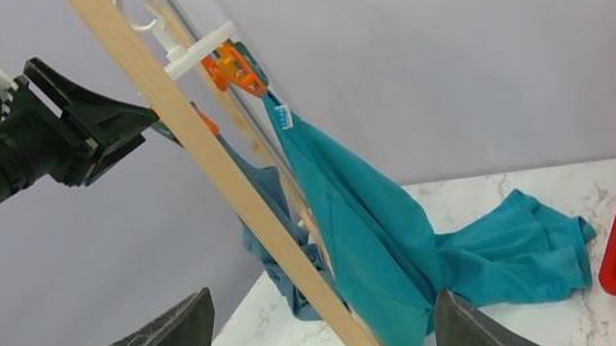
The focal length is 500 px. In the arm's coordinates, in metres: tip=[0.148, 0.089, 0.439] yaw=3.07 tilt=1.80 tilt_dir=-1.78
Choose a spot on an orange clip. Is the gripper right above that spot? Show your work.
Orange clip: pixel (228, 68)
Going straight down, the gripper lands: below the picture
Offset right in the picture: about -0.103 m
Offset up in the picture: about 0.400 m
Picture right, in the arm's axes = (cos(yaw), sin(yaw)) = (cos(3.07), sin(3.07)) = (-0.997, 0.072)
Picture up, in the arm's axes = (-sin(yaw), cos(yaw)) = (-0.072, -0.997)
Move = offset right * picture right + offset up * picture up = -0.103 * (-0.997, 0.072) + 0.400 * (-0.072, -0.997) = (0.074, -0.406) m
Target = tip + move = (0.148, 0.089) + (0.074, -0.406) = (0.222, -0.317) m
Length of the move = sqrt(0.074^2 + (-0.406)^2) = 0.413 m
Lined up (within 0.02 m)? 0.413 >= 0.02, so no
